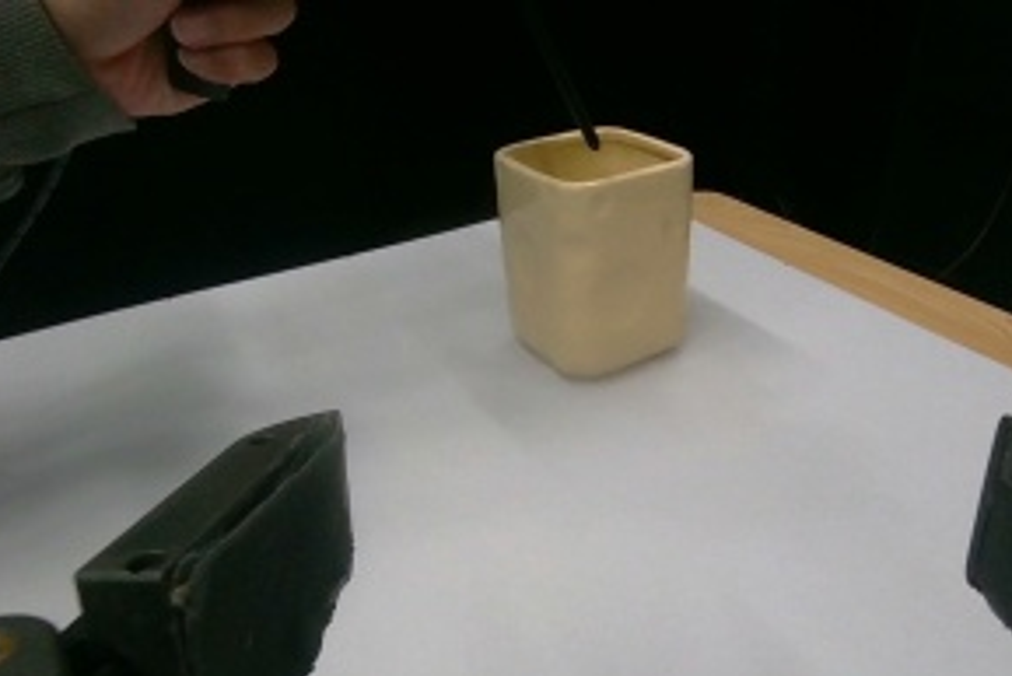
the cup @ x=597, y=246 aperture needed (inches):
3.8
